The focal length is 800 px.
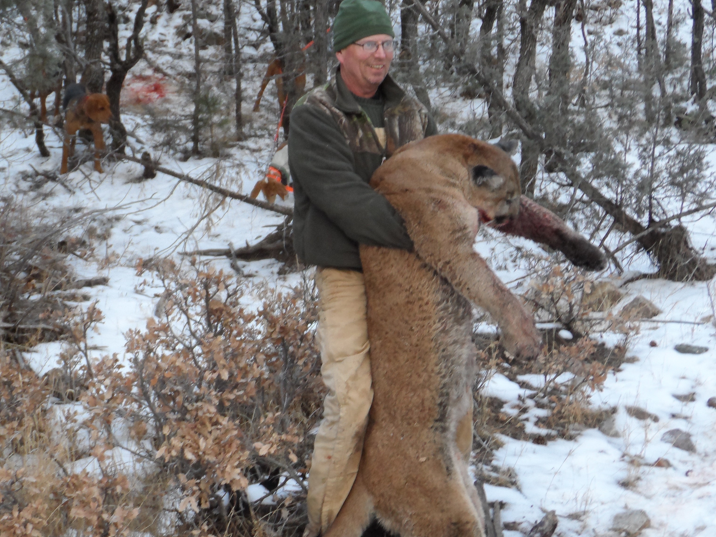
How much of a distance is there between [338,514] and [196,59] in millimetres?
9507

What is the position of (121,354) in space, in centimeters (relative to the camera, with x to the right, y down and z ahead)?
(-172, 63, 570)

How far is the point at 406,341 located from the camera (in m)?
3.44

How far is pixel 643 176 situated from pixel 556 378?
2789 millimetres

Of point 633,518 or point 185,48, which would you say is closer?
point 633,518

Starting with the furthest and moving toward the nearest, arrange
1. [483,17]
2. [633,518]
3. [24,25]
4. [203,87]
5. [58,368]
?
1. [203,87]
2. [483,17]
3. [24,25]
4. [58,368]
5. [633,518]

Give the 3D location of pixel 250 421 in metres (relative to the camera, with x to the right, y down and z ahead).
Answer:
(-0.57, 0.82, 4.22)

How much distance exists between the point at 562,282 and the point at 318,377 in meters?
2.30

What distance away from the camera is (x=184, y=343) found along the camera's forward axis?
4418mm

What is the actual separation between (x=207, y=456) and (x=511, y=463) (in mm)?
2097

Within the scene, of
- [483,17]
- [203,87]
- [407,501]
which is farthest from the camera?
[203,87]

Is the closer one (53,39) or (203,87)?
(53,39)

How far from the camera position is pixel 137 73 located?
1386cm

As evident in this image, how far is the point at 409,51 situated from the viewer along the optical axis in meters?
8.85

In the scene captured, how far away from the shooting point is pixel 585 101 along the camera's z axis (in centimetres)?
843

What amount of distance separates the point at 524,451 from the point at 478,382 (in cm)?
57

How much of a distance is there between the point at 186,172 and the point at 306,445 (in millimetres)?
6911

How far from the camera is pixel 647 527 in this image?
4106 mm

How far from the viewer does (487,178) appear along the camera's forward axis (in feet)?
11.6

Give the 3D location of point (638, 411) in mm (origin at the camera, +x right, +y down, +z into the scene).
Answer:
(1848, 945, 5304)

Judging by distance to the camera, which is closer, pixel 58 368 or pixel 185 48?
pixel 58 368

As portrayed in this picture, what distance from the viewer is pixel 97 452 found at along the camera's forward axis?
11.2 feet

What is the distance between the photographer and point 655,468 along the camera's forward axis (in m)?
4.66
